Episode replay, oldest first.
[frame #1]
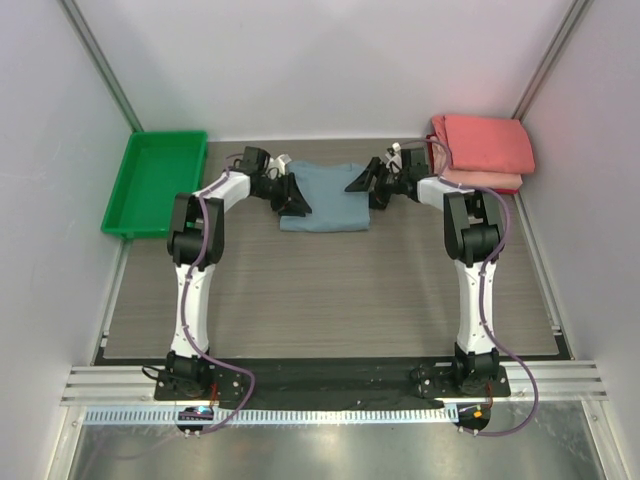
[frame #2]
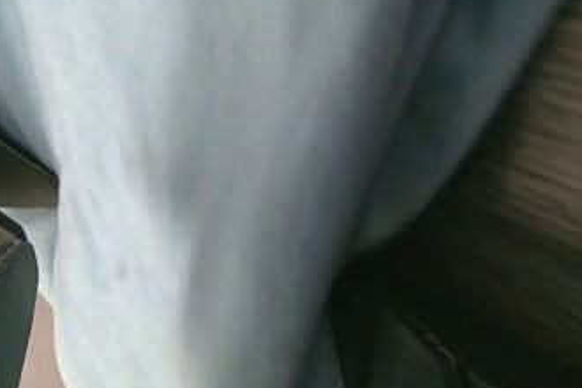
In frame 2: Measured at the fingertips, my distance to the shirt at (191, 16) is 52 mm.
